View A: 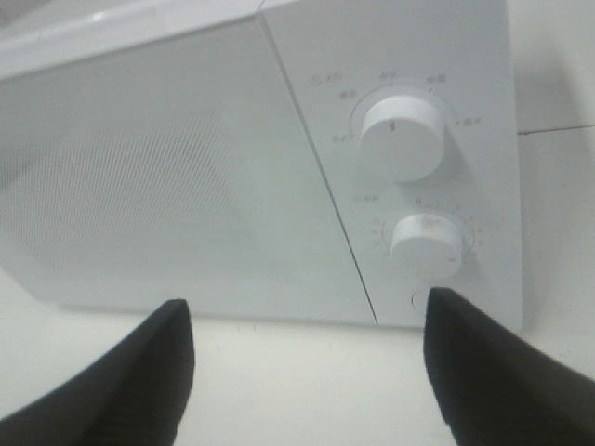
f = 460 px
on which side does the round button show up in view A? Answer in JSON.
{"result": "right"}
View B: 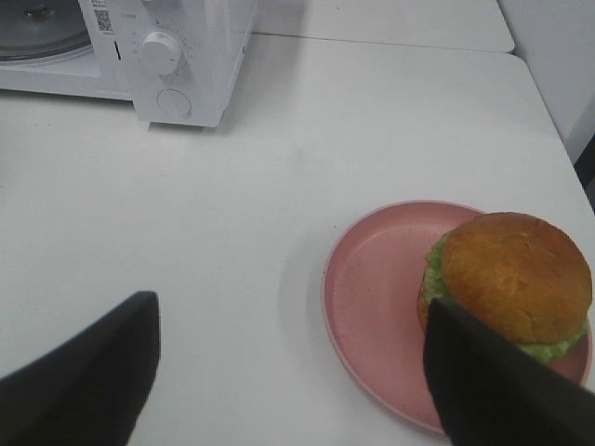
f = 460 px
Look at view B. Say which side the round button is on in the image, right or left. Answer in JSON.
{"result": "left"}
